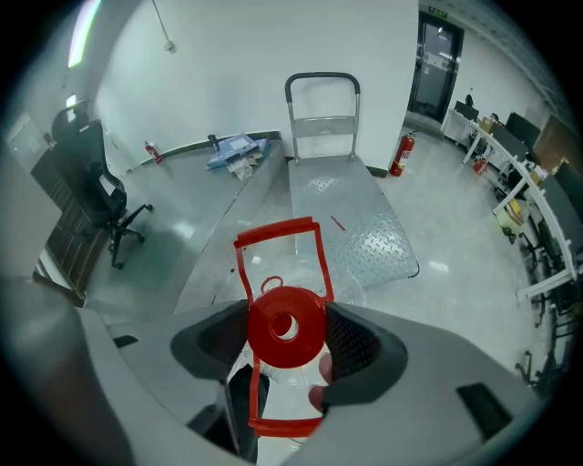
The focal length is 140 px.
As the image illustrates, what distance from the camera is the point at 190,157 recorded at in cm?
142.9

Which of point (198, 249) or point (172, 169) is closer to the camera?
point (198, 249)

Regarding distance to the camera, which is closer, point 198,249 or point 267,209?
point 198,249

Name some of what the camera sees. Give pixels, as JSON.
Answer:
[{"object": "water jug", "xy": [305, 339]}, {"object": "red rectangular handle", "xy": [276, 230]}, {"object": "black office chair", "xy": [114, 205]}]

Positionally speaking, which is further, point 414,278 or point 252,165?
point 252,165

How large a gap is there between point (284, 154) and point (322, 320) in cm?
152.7

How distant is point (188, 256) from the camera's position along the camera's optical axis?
0.65m

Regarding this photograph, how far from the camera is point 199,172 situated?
1.12 metres

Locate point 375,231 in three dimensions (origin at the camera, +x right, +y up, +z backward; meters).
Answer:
(0.461, 0.016, -0.680)

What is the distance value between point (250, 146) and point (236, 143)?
234 mm

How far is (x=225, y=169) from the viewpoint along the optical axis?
104.5 centimetres

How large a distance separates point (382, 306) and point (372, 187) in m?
0.78

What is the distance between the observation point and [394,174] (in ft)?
3.78

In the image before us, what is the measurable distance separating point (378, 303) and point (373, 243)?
35.8 cm

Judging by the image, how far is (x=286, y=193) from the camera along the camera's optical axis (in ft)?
3.91

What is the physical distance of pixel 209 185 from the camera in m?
0.96

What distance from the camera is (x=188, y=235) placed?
722 mm

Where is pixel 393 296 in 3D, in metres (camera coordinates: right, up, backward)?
(0.608, -0.364, -0.663)
